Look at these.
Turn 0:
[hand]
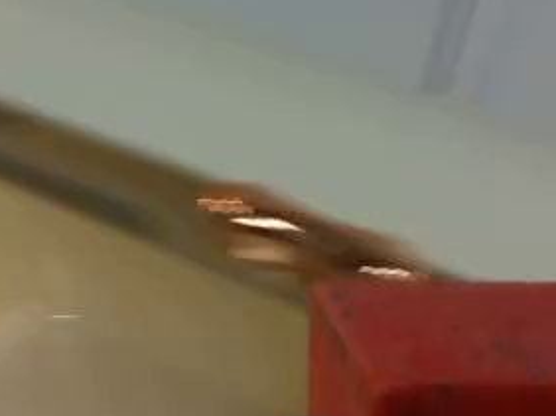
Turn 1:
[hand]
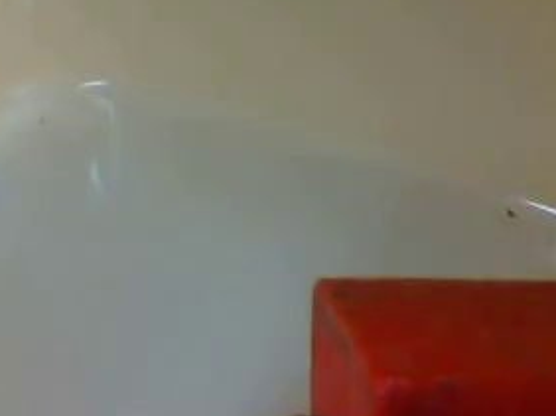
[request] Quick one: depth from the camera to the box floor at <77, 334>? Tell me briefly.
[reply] 308 millimetres or so.
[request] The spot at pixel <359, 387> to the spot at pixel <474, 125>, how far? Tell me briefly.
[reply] Around 222 millimetres.
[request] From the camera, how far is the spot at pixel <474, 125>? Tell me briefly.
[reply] Depth: 330 millimetres.
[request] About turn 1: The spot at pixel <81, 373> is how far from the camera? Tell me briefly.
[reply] Roughly 301 millimetres.
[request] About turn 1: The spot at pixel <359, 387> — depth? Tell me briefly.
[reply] Around 117 millimetres.
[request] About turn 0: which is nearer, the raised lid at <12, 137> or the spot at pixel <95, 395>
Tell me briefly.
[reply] It looks like the raised lid at <12, 137> is nearer.
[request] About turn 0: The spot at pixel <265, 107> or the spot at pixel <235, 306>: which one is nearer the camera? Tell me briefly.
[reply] The spot at pixel <235, 306> is nearer the lens.
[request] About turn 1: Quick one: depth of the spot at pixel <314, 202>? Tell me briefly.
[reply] 338 millimetres or so.
